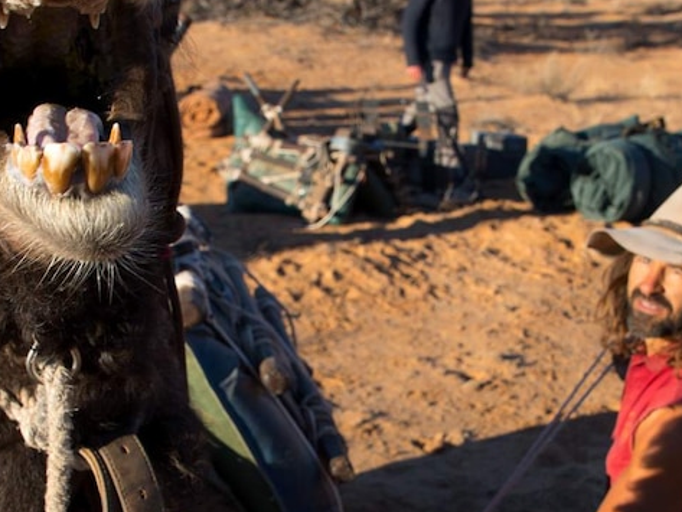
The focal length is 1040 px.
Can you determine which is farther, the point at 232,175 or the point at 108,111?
the point at 232,175

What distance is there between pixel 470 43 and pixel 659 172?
9.86ft

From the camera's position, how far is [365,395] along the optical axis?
18.5 ft

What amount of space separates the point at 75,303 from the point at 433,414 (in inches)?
151

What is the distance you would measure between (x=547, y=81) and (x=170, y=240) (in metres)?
14.7

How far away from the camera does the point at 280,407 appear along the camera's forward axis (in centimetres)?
298

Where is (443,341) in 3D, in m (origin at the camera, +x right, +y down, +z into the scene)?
(0.63, 0.52, 6.47)

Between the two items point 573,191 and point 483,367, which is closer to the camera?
point 483,367

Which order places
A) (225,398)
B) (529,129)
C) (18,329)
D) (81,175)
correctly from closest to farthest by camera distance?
(81,175)
(18,329)
(225,398)
(529,129)

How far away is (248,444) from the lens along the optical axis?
2764mm

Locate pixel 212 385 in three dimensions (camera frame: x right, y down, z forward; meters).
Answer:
(-0.35, 0.36, 2.86)

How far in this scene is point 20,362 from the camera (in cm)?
185

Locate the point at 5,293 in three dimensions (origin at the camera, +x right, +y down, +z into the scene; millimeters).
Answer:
(-584, 65, 1795)

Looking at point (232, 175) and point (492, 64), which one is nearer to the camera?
point (232, 175)

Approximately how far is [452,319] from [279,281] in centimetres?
120

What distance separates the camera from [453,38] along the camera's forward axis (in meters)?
9.91

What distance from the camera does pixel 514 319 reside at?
6.80 m

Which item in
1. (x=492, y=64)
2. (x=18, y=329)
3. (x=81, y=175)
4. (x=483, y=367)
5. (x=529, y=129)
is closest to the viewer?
(x=81, y=175)

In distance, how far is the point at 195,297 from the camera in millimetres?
2989

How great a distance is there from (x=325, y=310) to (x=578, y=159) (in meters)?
2.90

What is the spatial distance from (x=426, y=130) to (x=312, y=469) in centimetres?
665

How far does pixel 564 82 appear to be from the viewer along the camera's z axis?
1603 cm

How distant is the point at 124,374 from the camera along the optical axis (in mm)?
1911
